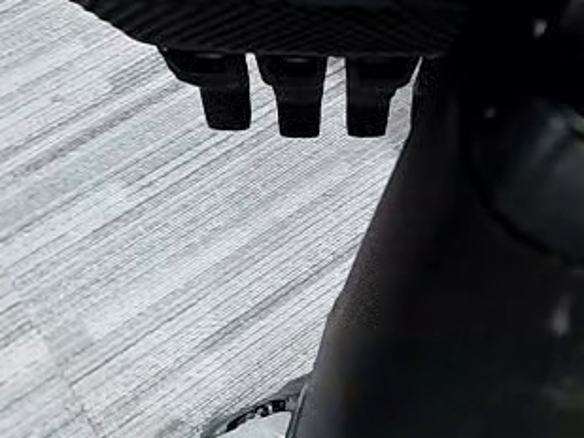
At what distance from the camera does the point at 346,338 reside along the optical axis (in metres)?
0.07

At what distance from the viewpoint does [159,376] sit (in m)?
0.63

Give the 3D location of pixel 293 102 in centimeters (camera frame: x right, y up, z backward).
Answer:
(0.1, 3.2, -15.5)

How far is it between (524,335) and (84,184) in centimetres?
70.8

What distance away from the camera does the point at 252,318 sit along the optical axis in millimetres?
643

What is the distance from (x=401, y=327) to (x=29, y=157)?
744 millimetres

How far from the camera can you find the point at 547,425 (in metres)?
0.06

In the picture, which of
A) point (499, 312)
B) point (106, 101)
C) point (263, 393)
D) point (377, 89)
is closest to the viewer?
point (499, 312)

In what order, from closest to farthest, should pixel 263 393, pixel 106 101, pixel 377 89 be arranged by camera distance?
pixel 377 89 < pixel 263 393 < pixel 106 101

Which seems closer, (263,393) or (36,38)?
(263,393)

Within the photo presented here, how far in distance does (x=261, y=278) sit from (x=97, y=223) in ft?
0.67

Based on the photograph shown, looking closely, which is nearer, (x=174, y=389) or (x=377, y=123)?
(x=377, y=123)

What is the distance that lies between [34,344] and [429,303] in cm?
67.0

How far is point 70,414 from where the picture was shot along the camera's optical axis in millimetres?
626

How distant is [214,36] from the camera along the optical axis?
8.0 centimetres

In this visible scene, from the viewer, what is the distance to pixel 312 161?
69.9cm

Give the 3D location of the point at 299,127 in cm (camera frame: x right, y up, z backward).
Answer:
(0.3, 2.8, -17.6)

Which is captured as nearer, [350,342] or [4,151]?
[350,342]

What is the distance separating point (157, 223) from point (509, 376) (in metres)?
0.65

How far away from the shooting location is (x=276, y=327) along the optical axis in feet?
2.09

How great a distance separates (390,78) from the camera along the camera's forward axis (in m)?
0.13

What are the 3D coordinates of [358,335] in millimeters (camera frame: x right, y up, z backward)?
(8, -14, -72)

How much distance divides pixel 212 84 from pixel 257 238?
53.5 cm
